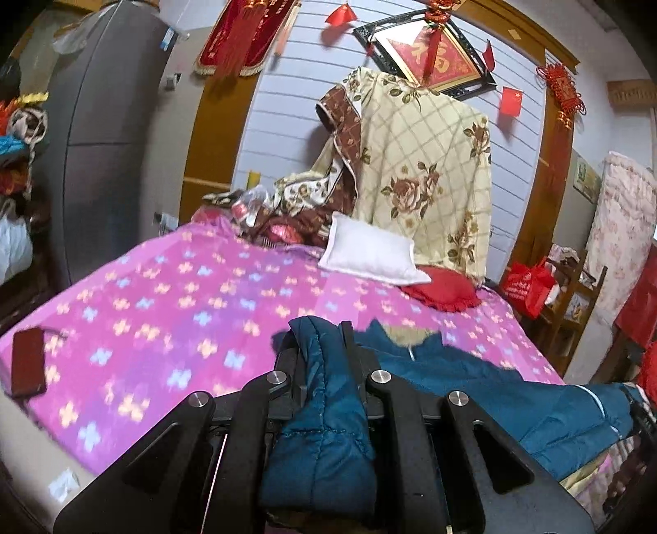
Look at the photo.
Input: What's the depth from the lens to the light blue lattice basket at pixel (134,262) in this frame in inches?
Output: No light blue lattice basket visible.
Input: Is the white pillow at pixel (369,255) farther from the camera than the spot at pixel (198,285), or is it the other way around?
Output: The white pillow at pixel (369,255).
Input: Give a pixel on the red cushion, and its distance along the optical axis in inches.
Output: (444,289), 35.0 inches
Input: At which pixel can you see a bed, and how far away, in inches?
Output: (172,296), 19.7 inches
